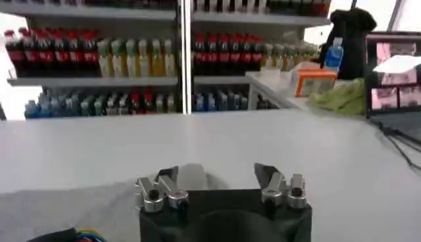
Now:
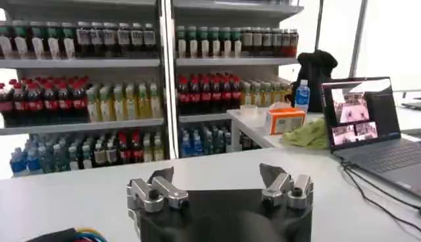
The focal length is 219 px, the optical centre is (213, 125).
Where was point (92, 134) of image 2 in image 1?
[104, 91]
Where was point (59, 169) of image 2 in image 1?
hidden
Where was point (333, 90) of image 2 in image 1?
[378, 44]
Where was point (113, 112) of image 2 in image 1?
[125, 68]
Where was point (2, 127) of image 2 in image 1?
[14, 77]
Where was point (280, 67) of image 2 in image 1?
[307, 30]
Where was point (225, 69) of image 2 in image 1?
[245, 28]
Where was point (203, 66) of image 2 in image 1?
[223, 23]
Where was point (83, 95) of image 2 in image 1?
[94, 47]
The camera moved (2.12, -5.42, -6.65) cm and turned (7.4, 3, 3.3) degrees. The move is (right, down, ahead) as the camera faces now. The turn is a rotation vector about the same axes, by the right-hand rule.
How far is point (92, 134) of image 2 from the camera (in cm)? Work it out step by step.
Match in image 1: (104, 91)
Lens distortion: small
Corrected for the turn = (104, 91) rotated by (-7.4, -3, -3.3) degrees = (89, 126)
Disparity in y = 126 − 134 = -8 px, too small to triangulate
Depth by eye ≈ 150.5 cm
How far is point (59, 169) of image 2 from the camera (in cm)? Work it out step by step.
Match in image 1: hidden, so can't triangulate
Depth by eye ≈ 130.1 cm
